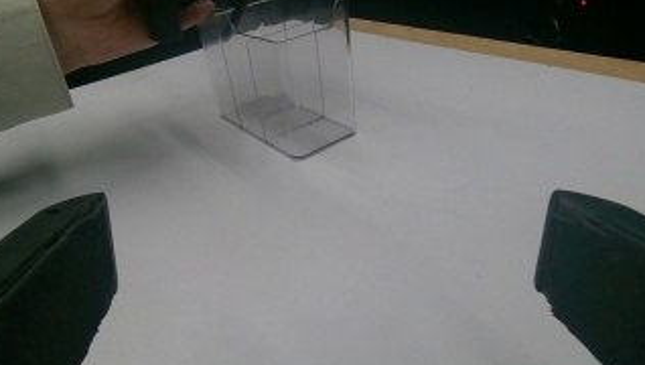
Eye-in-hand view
the spot at (47, 363) distance to camera: 0.064m
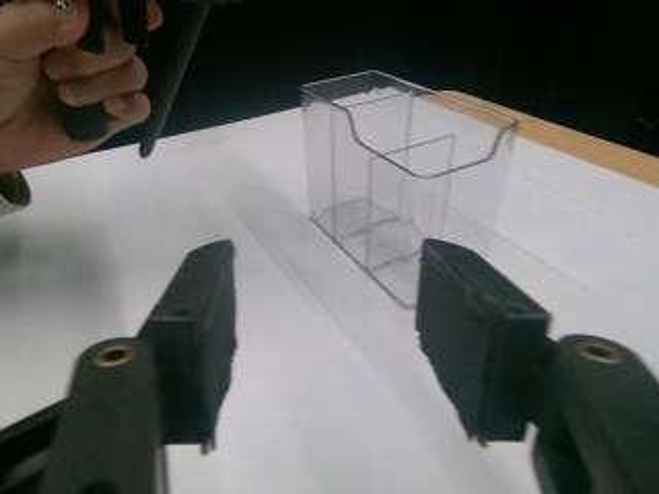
the spot at (503, 227) distance to camera: 0.338m
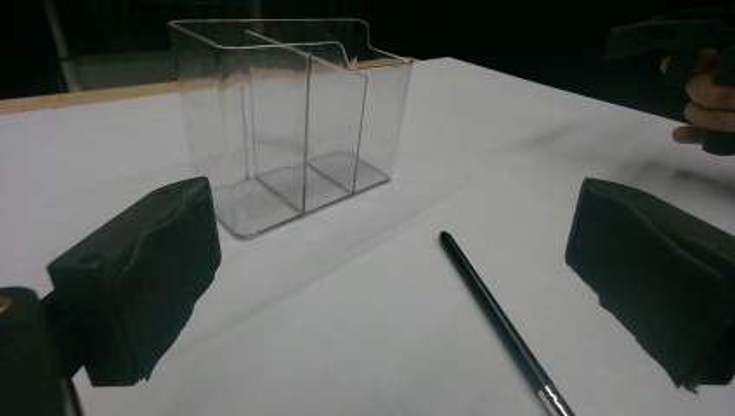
the spot at (165, 153) distance to camera: 0.278m
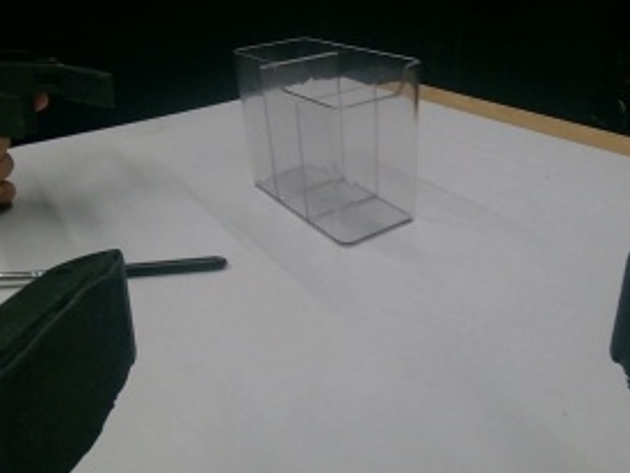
the spot at (23, 179) distance to camera: 0.433m
